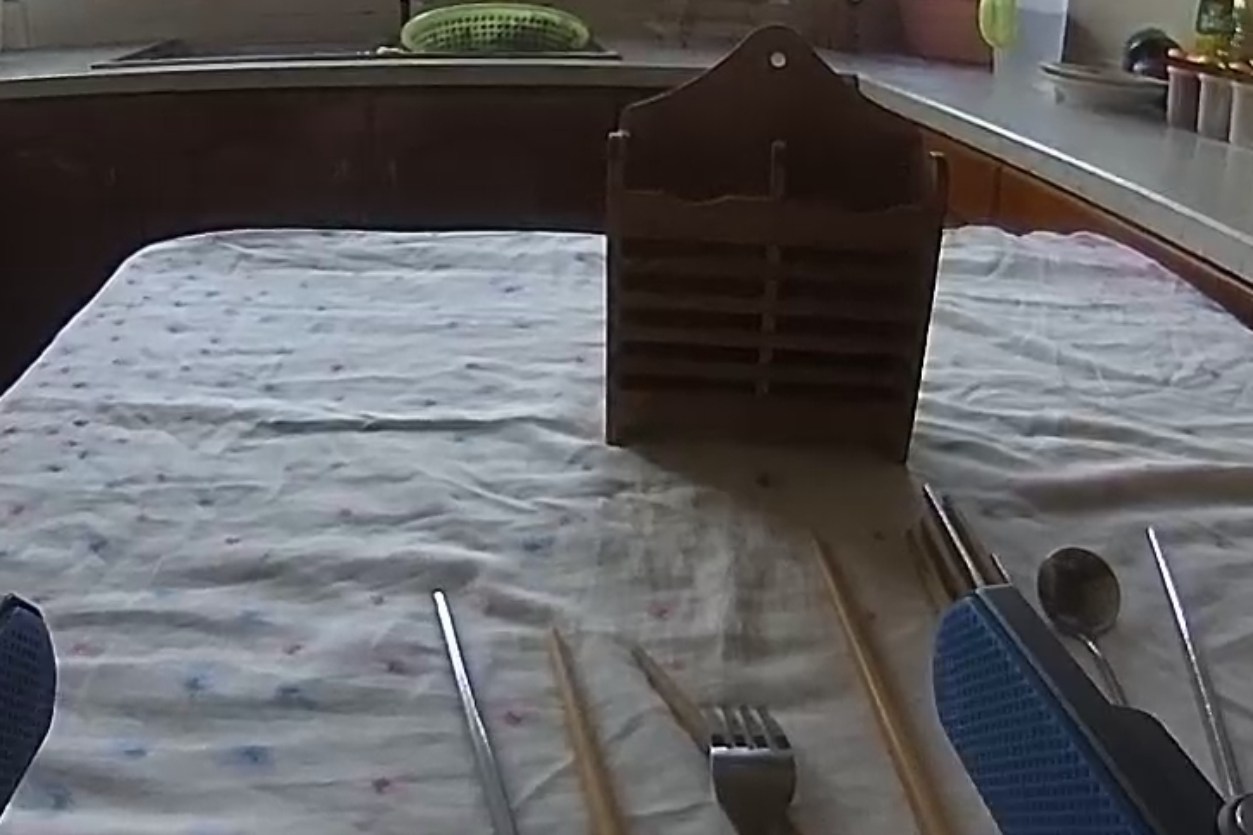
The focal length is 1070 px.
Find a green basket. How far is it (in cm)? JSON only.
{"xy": [492, 28], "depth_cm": 156.3}
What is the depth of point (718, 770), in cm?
26.9
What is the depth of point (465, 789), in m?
0.27
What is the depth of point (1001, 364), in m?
0.56
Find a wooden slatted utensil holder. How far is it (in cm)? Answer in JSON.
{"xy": [763, 287], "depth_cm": 44.7}
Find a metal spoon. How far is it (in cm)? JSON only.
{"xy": [1082, 601], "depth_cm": 32.5}
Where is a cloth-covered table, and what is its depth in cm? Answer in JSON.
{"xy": [225, 425], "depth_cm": 48.6}
